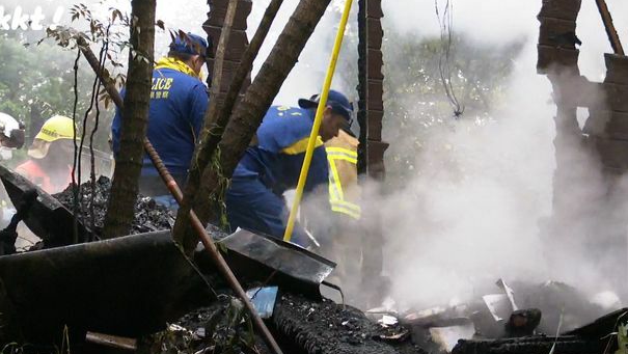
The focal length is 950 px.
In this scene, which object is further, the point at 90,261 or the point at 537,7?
the point at 537,7

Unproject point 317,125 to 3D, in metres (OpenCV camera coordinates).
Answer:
(0.02, -0.39, 7.19)

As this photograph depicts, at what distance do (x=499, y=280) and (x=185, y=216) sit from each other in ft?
10.5

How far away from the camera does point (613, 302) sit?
678cm

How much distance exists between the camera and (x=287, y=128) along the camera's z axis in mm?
7975

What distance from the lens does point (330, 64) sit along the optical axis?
687cm

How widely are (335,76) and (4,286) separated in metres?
19.0

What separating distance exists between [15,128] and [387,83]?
48.7ft

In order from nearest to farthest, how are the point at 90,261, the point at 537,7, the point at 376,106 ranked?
the point at 90,261, the point at 376,106, the point at 537,7

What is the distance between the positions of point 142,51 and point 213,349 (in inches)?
50.1

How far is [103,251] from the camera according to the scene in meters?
3.59

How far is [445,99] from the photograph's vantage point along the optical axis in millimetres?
24284

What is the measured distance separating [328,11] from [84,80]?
19.7ft

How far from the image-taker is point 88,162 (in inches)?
501

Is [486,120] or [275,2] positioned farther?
[486,120]

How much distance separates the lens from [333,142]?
9165mm

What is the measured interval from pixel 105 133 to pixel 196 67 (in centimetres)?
1356

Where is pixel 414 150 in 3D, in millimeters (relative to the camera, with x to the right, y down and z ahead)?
(2424, -650, 22905)

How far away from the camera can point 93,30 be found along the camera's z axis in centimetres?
418

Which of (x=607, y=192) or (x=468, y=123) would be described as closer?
(x=607, y=192)

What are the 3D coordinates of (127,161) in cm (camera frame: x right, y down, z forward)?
(-80, -7, 408)

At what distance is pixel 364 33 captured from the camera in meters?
8.50

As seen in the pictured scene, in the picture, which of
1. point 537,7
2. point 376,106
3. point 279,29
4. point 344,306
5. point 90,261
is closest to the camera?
point 90,261
